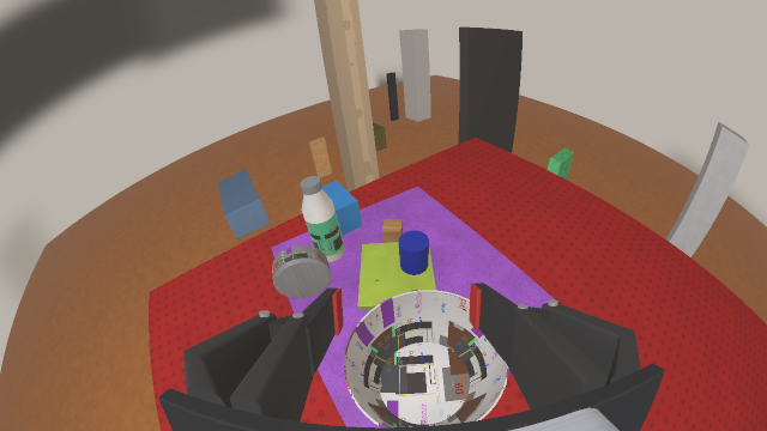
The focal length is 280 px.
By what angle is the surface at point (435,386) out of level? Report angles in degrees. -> 0°.
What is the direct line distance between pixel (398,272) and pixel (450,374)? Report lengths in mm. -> 172 millimeters.
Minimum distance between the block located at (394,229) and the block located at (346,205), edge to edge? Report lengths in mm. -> 49 millimeters.
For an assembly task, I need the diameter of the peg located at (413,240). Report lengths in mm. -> 44 millimeters.
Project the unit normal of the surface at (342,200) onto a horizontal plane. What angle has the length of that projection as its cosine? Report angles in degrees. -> 89°.
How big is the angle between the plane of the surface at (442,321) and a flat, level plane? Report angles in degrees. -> 74°.
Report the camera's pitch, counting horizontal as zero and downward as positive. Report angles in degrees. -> 39°.
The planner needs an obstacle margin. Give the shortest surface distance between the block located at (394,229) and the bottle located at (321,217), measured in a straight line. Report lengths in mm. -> 68 millimeters.
